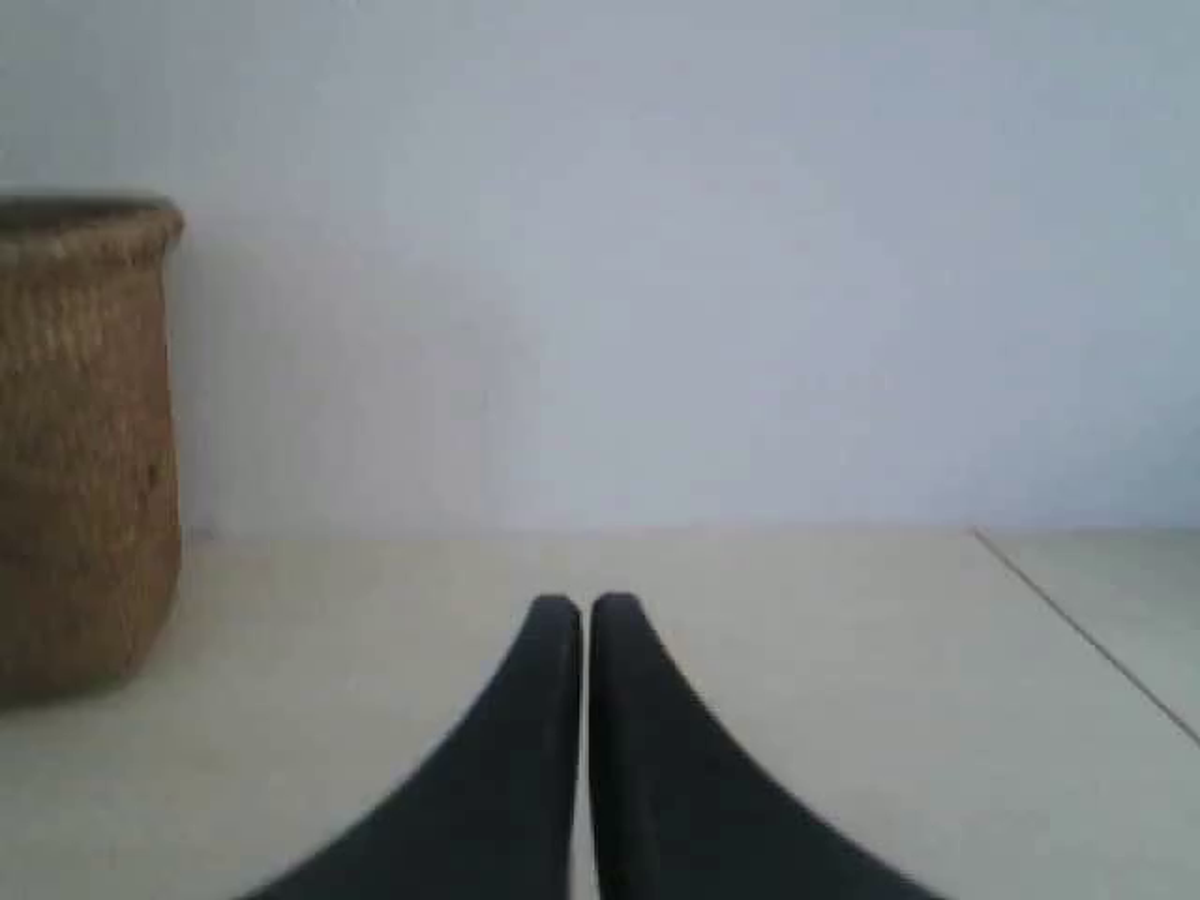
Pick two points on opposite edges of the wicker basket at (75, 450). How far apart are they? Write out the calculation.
Physical size ≈ 29.4 cm
Edge pixels: (91, 197), (91, 690)
Size in the image = 690 − 197 = 493 px
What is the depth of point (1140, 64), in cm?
59.5
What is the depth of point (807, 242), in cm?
62.5
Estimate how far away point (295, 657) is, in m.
0.537
